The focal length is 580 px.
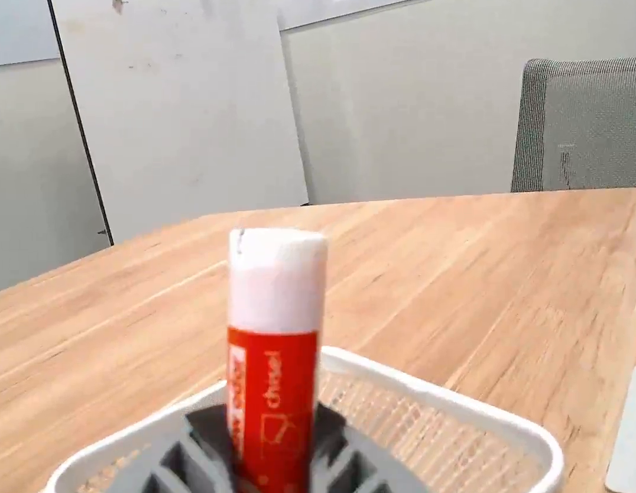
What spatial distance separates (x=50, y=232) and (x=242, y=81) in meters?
1.084

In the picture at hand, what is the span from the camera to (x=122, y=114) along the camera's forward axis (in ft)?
6.753

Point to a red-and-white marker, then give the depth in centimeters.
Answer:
[275, 348], 9.6 centimeters

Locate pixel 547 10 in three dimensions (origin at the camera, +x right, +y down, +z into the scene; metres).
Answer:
(0.907, -0.925, 2.242)

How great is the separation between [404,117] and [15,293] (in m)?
2.202

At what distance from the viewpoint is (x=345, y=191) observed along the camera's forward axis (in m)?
2.953

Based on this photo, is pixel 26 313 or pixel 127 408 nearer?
pixel 127 408

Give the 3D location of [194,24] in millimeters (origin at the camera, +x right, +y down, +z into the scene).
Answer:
(-498, -923, 2326)

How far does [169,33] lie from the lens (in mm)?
2216

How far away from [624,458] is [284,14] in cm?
286.5

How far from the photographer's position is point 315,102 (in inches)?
113.65

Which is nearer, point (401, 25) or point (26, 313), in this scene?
point (26, 313)

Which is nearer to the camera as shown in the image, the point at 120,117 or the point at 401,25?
the point at 120,117

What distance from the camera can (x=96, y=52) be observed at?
6.399ft

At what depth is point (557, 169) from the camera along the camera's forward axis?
0.997m

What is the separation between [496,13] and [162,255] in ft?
6.702

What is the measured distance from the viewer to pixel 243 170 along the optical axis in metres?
2.604

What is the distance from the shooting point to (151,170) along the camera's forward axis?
2.180m
